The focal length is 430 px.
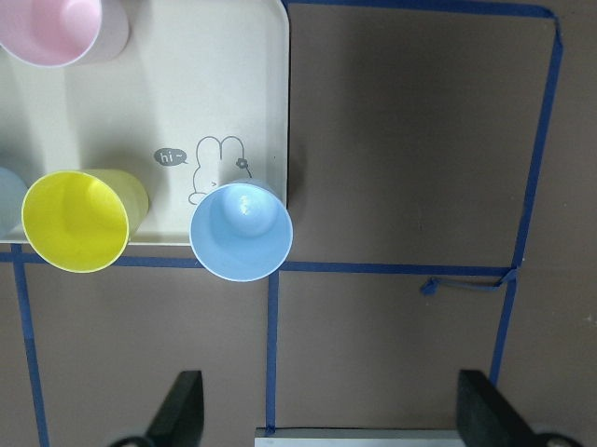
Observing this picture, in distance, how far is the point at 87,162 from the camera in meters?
0.383

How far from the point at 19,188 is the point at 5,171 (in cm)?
1.9

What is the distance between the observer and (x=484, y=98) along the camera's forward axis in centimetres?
38.2

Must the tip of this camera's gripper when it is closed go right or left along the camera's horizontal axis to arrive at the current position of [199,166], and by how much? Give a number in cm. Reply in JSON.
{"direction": "left", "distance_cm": 10.4}

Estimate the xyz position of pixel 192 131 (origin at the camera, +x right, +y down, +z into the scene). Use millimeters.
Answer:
(-95, -82, 379)

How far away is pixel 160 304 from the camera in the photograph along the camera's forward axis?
0.427 meters

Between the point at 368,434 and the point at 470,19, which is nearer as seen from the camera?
the point at 470,19

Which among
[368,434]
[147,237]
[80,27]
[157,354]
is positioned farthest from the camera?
[368,434]

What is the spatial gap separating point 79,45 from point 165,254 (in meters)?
0.191

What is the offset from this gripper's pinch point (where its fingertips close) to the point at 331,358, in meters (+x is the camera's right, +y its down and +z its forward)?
(0.020, 0.082, 0.291)

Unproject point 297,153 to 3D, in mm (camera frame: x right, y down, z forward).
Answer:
(-3, -65, 390)

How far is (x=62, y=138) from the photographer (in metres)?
0.376

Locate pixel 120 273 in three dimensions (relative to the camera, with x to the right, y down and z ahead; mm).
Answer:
(-173, 46, 415)

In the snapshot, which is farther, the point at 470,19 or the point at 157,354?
the point at 157,354

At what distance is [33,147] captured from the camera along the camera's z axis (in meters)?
0.377

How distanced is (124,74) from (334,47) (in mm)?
178

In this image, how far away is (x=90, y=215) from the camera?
37.5 cm

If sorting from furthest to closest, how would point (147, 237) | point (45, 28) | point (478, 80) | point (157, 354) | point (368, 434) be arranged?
point (368, 434)
point (157, 354)
point (147, 237)
point (478, 80)
point (45, 28)

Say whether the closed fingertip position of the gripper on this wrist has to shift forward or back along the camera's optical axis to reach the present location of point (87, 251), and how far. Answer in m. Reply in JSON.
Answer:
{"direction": "forward", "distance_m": 0.184}

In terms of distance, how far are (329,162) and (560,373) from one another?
345 millimetres

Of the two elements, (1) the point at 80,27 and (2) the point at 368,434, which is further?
(2) the point at 368,434

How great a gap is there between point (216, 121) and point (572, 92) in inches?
12.45

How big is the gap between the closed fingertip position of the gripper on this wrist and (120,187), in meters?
0.238

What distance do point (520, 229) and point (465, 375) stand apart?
1.060ft

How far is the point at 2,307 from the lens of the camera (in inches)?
16.46

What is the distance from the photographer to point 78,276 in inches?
16.29

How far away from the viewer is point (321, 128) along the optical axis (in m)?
0.385
